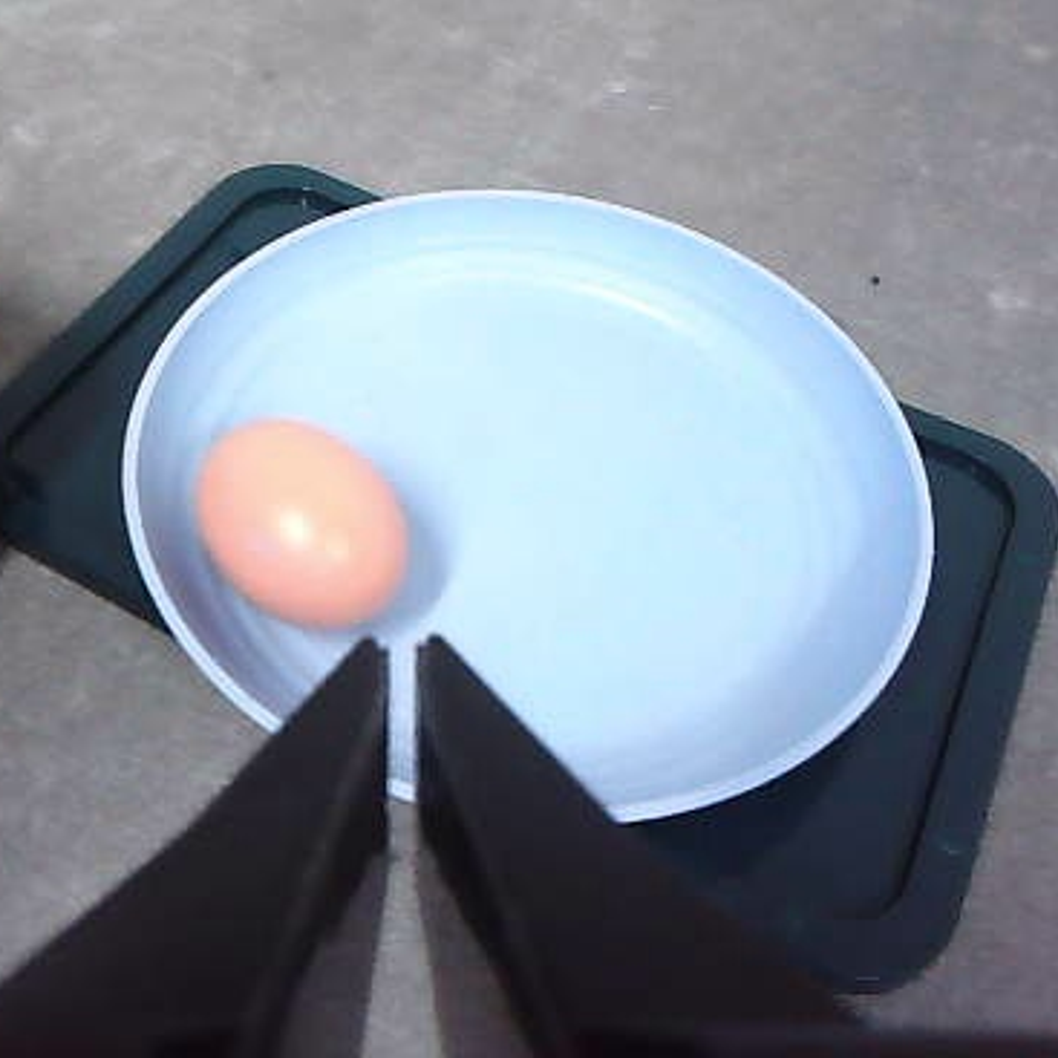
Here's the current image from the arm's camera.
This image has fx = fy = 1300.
Operator: For my lab report, what is the width of the egg?
(A) 2.5 centimeters (B) 11.6 centimeters (C) 5.4 centimeters (D) 25.0 centimeters
Robot: C
Operator: How far back from the lens is the blue plate?
(A) 35.0 centimeters (B) 78.7 centimeters (C) 52.4 centimeters
Robot: A
Operator: what depth is the egg at
(A) 41.9 centimeters (B) 29.0 centimeters
Robot: B
